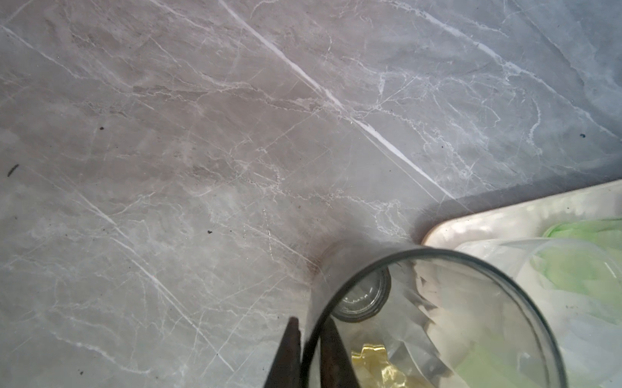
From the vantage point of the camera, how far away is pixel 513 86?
236 mm

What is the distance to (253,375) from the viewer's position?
0.694 ft

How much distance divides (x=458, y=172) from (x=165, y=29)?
290 millimetres

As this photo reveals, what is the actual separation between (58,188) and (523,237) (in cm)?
39.9

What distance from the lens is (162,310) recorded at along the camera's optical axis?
0.21 metres

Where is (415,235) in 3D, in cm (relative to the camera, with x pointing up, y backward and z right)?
(-3.3, -22.3, 9.1)

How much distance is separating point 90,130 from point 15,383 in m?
0.20

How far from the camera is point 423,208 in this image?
8.85 inches

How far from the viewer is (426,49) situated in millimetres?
236

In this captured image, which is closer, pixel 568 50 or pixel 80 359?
pixel 80 359

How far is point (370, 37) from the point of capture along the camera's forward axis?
0.771ft

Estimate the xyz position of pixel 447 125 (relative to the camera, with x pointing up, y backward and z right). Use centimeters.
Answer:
(5.9, -23.1, 12.4)

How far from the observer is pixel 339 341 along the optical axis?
8.0cm

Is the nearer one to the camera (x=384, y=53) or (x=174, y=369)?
(x=174, y=369)

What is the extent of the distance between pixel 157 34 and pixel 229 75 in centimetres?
7.5

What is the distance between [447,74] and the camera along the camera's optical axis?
0.23m

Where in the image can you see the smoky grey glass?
[429,339]
